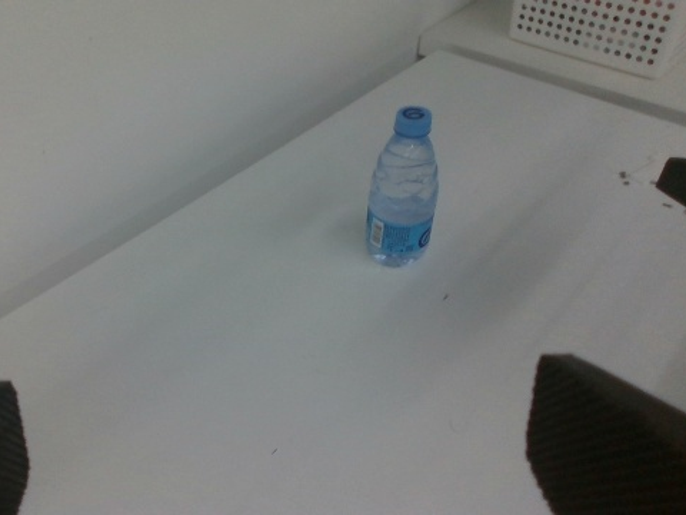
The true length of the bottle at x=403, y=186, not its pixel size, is 15.7 centimetres.
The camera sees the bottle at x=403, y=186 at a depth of 59.9 centimetres.
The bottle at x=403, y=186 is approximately 6.2 centimetres in width.
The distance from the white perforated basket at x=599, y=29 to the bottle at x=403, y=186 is 47.8 centimetres.
